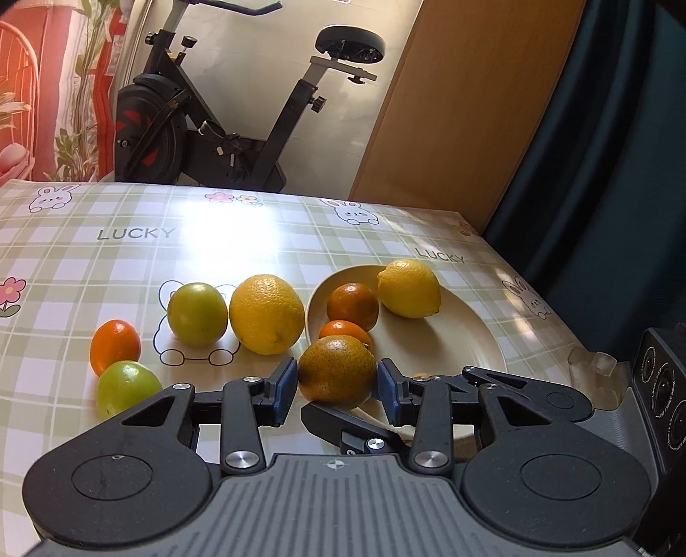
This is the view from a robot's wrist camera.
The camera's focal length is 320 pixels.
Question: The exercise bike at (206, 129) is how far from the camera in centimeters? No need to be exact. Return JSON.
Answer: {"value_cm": 73}

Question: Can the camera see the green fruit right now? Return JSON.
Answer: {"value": true}

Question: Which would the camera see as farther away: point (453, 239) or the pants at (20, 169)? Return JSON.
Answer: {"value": null}

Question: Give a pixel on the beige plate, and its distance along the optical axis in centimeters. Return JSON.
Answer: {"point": [462, 343], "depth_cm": 30}

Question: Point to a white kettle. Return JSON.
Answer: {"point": null}

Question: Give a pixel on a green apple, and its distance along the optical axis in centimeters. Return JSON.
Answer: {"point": [124, 388], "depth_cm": 14}

